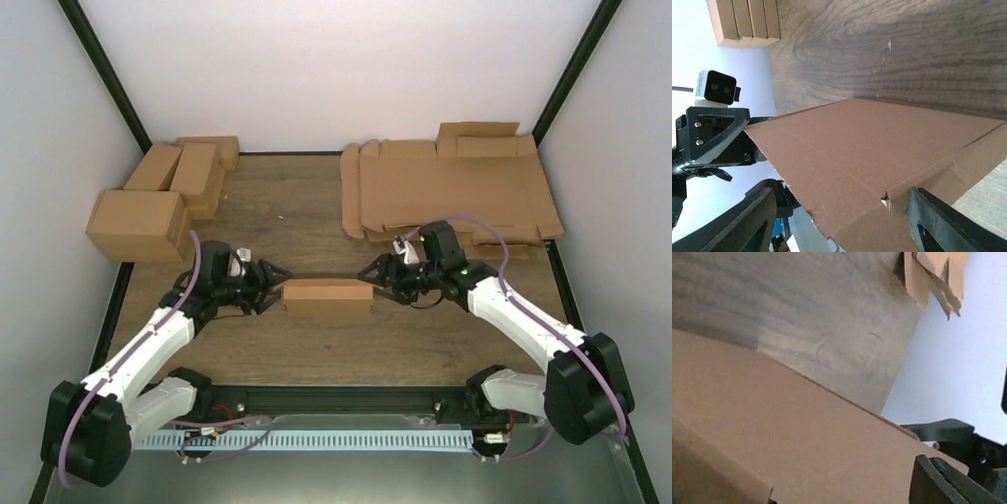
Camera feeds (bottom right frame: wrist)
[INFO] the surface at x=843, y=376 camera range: 52.5 centimeters
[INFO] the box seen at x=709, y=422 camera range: 11.2 centimeters
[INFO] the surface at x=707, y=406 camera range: 12.4 centimeters
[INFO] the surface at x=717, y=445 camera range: 10.0 centimeters
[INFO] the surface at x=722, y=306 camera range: 26.1 centimeters
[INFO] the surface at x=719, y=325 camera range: 26.7 centimeters
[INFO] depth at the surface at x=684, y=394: 12.5 centimeters
